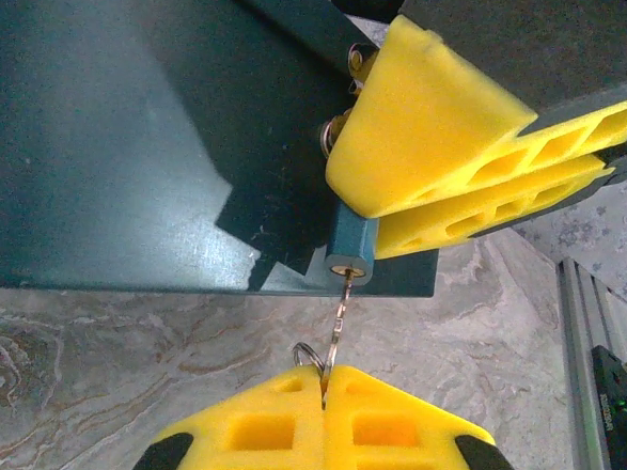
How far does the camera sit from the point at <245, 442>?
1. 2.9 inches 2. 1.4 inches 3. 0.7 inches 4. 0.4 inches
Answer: 1.
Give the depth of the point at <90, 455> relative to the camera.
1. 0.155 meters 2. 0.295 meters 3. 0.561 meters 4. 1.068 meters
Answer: 1.
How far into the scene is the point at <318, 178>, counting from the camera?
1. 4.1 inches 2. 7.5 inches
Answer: 1.
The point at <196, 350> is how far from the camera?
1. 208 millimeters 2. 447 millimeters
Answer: 1.
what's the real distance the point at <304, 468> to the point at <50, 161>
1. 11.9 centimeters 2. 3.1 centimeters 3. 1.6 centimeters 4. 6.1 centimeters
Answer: 4.
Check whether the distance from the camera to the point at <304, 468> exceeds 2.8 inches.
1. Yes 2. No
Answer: 2.
